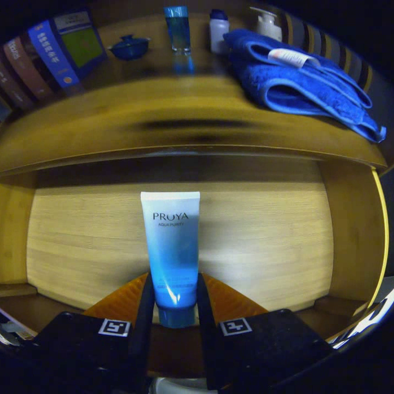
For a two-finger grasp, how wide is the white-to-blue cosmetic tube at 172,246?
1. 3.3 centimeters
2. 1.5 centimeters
1
